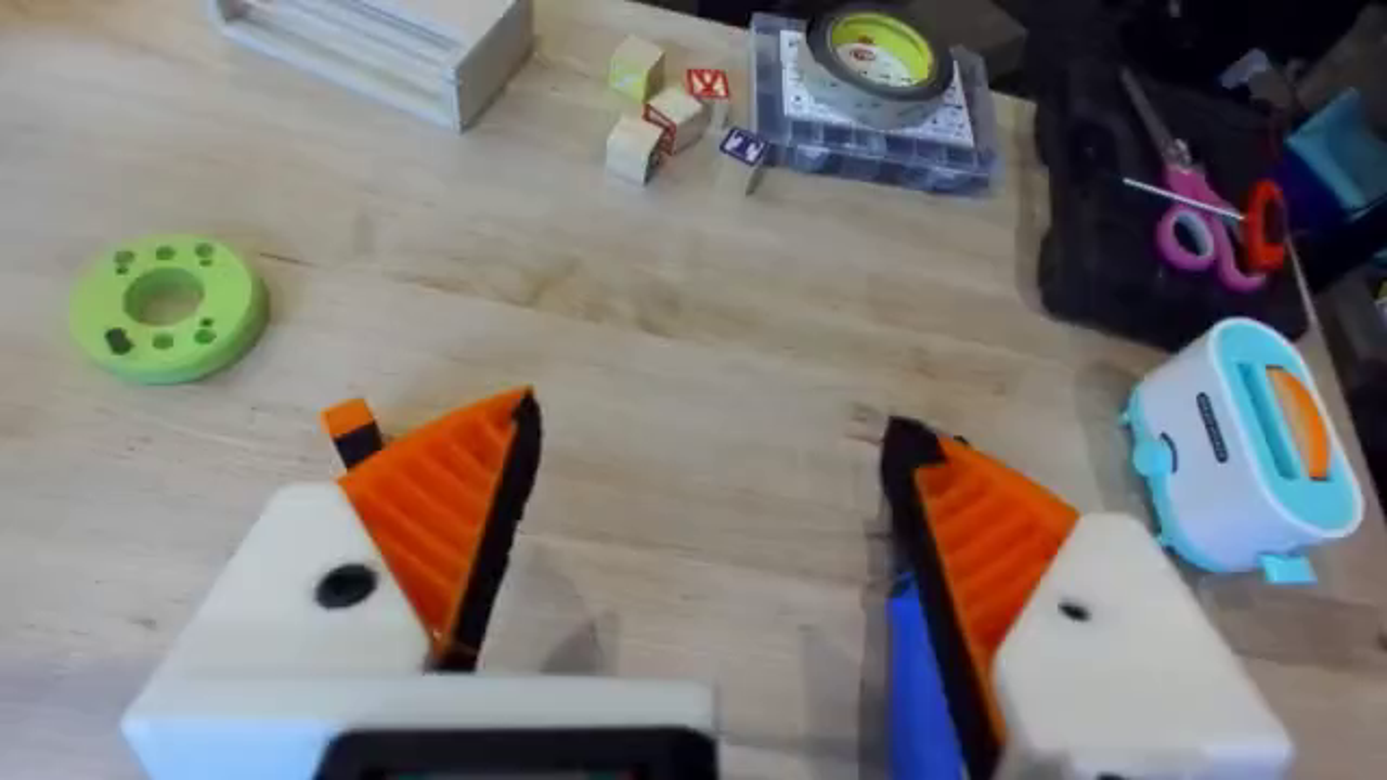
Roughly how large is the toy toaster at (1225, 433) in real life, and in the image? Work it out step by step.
Actual size ≈ 14.1 cm
Opposite edges: (1188, 345), (1289, 582)
Apparent size = sqrt((1289 - 1188)^2 + (582 - 345)^2) = 258 px
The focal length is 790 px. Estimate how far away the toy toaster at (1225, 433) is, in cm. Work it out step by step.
Distance = focal length * actual size / apparent size = 790 * 14.1 / 258 = 43.2 cm
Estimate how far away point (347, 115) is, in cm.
53.2
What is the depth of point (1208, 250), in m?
0.524
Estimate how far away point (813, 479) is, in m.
0.467
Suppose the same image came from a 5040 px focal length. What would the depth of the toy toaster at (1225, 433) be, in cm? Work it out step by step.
Distance = focal length * actual size / apparent size = 5040 * 14.1 / 258 = 275.4 cm
